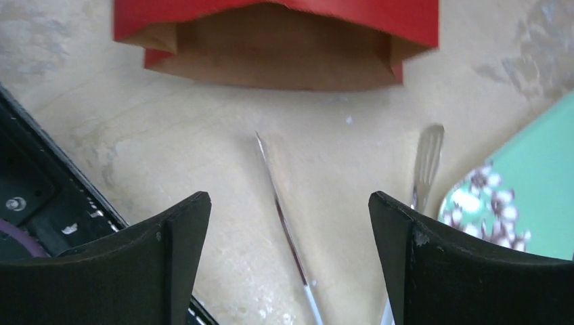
Measured against the green flowered tray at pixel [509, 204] and the red paper bag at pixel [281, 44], the gripper tips sit closer to the red paper bag.
